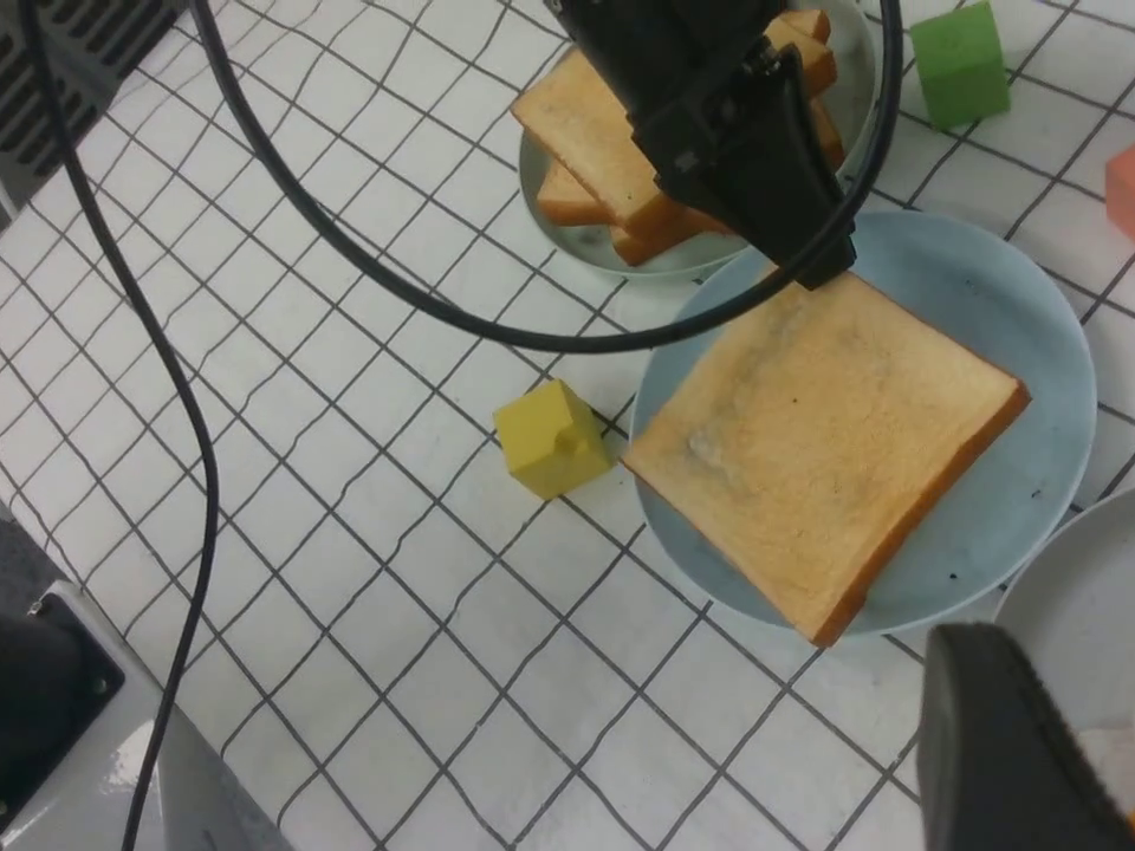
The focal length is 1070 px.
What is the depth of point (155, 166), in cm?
72.0
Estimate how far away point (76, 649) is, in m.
0.543
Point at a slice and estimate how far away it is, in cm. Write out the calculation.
Position in the image: (836, 409)
Endpoints: (723, 553), (915, 318)
Size in pixels = √((915 − 723)² + (553 − 318)²) = 303 px
Physical size ≈ 11.4 cm
Depth = focal length × physical size / size in pixels = 1070 × 11.4 / 303 = 40.3 cm
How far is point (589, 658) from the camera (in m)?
0.452
